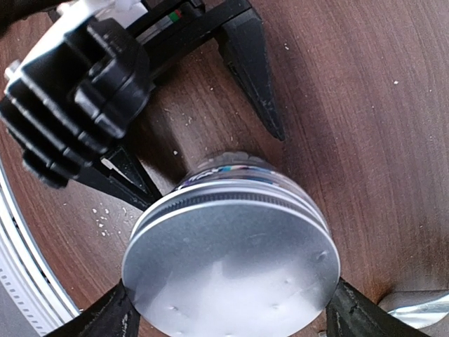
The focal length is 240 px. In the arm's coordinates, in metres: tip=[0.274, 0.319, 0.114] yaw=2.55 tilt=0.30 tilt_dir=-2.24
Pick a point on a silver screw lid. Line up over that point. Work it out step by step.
Silver screw lid: at (231, 266)
Where the gripper would land: (231, 294)
Error right in the image ≈ 0.000 m
Error up in the image ≈ 0.024 m
Image right, in the arm's axes = (cos(yaw), sin(yaw)) = (cos(2.55), sin(2.55)) = (-0.830, 0.558)
Image up, in the arm's axes = (-sin(yaw), cos(yaw)) = (-0.558, -0.830)
Move = error right · image right + error up · image up = 0.000 · (-0.830, 0.558) + 0.024 · (-0.558, -0.830) = (-0.013, -0.020) m
New position = tip + move = (0.274, 0.319) + (-0.013, -0.020) = (0.261, 0.299) m
Distance to move = √((-0.013)² + (-0.020)²) = 0.024 m
Lined up before moving (within 0.02 m)? 0.024 ≥ 0.02, so no
